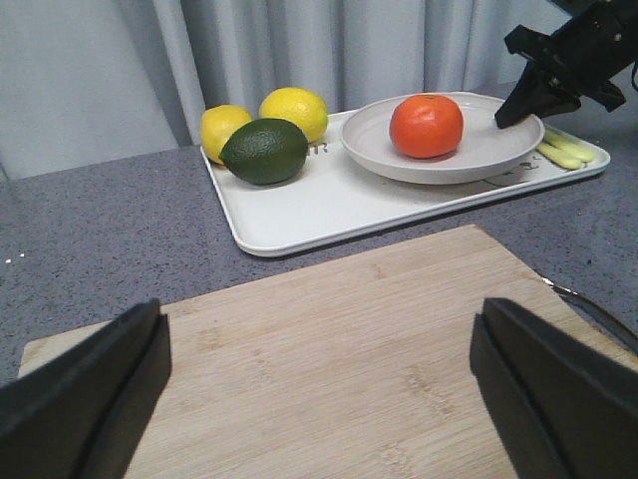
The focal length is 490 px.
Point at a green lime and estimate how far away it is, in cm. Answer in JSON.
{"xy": [264, 154], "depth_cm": 46.1}
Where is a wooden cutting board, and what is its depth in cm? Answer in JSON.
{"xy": [326, 369], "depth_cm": 27.5}
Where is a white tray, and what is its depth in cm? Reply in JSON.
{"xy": [335, 202], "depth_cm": 46.2}
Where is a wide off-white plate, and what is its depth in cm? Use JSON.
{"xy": [488, 150], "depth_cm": 51.6}
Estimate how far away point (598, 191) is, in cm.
45.1
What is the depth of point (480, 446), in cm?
23.1
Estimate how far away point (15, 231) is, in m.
0.460
